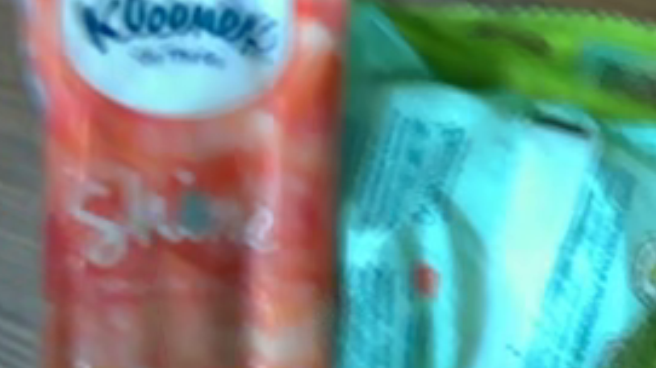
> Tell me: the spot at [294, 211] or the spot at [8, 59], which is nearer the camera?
spot at [294, 211]
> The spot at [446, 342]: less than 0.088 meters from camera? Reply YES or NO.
NO
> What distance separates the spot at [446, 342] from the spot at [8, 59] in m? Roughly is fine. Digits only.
0.15
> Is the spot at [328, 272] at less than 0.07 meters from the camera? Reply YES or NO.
NO
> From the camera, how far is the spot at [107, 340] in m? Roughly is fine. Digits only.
0.14
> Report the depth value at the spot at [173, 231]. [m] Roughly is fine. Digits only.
0.13
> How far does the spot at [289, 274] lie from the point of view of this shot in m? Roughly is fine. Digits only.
0.13
